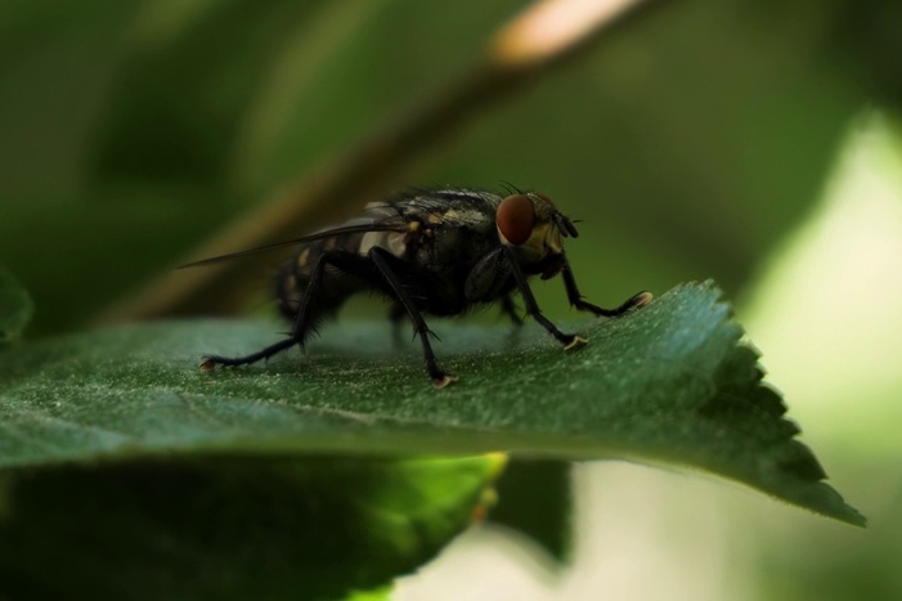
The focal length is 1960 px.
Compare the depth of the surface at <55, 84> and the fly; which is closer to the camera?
fly
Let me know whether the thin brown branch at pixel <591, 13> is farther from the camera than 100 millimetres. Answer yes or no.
No.
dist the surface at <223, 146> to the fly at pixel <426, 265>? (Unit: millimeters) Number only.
21
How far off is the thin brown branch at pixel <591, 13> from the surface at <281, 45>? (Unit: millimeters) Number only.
16
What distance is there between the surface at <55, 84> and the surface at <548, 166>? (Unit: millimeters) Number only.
21
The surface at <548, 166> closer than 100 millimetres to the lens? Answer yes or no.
Yes.
